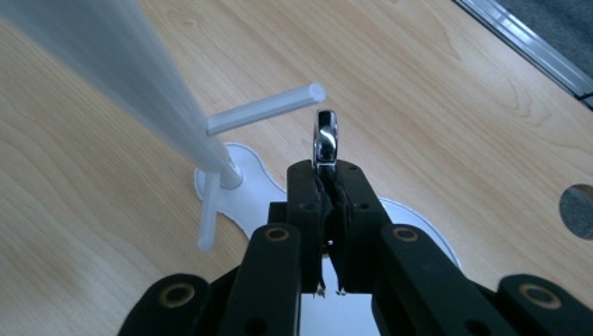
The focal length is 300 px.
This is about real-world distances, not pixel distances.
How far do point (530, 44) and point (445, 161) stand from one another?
981 millimetres

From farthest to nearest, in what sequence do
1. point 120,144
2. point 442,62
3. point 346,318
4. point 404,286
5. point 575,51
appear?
point 575,51 → point 442,62 → point 120,144 → point 346,318 → point 404,286

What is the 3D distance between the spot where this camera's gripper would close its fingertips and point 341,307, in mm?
160

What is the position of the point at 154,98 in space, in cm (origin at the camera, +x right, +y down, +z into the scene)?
(-3.9, -1.9, 8.3)

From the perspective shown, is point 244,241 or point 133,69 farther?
point 244,241

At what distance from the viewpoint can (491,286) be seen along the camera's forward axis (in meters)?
0.255

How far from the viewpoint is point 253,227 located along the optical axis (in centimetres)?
24.3

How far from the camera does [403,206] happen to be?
251 millimetres

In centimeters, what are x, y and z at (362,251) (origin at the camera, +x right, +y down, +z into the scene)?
(1.8, 2.2, 8.1)

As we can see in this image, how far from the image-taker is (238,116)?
117 mm

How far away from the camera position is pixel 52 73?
27.3 cm

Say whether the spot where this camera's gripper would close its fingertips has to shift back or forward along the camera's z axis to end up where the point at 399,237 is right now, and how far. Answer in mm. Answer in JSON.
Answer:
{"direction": "back", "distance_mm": 39}

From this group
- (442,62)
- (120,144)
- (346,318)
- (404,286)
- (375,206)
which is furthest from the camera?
(442,62)

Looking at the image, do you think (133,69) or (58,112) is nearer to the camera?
(133,69)

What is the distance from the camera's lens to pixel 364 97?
283 mm

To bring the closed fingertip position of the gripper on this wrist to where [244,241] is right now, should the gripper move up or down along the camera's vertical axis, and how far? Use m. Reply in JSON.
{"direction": "down", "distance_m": 0.052}

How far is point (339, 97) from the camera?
0.925 ft

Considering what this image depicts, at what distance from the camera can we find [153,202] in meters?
0.255

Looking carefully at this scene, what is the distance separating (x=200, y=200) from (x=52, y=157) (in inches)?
5.27

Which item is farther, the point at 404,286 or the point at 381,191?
the point at 381,191

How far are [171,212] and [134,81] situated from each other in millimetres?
201

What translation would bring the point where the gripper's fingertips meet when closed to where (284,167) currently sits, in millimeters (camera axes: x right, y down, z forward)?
(-18, -10, 155)

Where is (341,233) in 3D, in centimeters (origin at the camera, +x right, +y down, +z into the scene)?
(1.3, 1.8, 8.5)

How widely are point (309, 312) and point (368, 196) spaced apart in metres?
0.179

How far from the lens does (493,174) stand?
274 millimetres

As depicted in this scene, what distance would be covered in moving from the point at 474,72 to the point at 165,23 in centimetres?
30.2

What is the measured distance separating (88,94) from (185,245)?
0.534 feet
